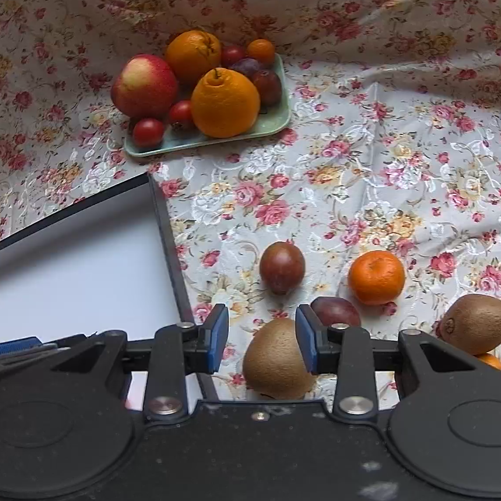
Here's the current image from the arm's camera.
Would the kiwi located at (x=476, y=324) have to move rightward in the image to sit directly above or below the red tomato located at (x=147, y=135)?
no

Reading across the image the way English is read, which one comes later, the kiwi or the dark fruit located at (x=281, y=267)?
the kiwi

Between the red tomato located at (x=147, y=135) and the dark fruit located at (x=281, y=267), which would min() with key set to pixel x return, the dark fruit located at (x=281, y=267) or the red tomato located at (x=147, y=135)?
the red tomato

Suppose the kiwi and the red tomato located at (x=147, y=135) were aligned directly in front of the lens, one behind the other. Which would hide the other, the kiwi or the red tomato located at (x=147, y=135)?
the kiwi

